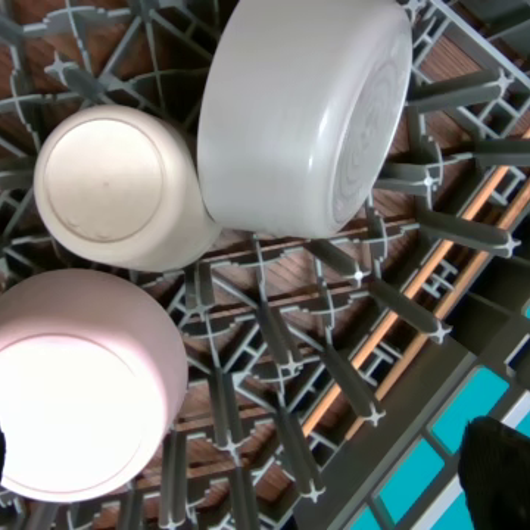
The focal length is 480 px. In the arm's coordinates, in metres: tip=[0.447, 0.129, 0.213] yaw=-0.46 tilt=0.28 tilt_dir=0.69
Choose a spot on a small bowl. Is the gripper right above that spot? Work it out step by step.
Small bowl: at (117, 186)
Going straight down, the gripper lands at: (195, 258)
Error right in the image ~ -0.031 m
Error up in the image ~ 0.045 m
Image right, in the arm's axes = (cos(yaw), sin(yaw)) = (cos(-0.46), sin(-0.46)) = (0.896, -0.444)
Image up, in the arm's axes = (-sin(yaw), cos(yaw)) = (0.444, 0.896)
Move = error right * image right + error up * image up = -0.031 * (0.896, -0.444) + 0.045 * (0.444, 0.896) = (-0.008, 0.054) m
New position = tip + move = (0.447, 0.129) + (-0.008, 0.054) = (0.439, 0.183) m
Length of the move = sqrt((-0.008)**2 + 0.054**2) = 0.055 m
Lined up (within 0.02 m)? 0.055 >= 0.02, so no
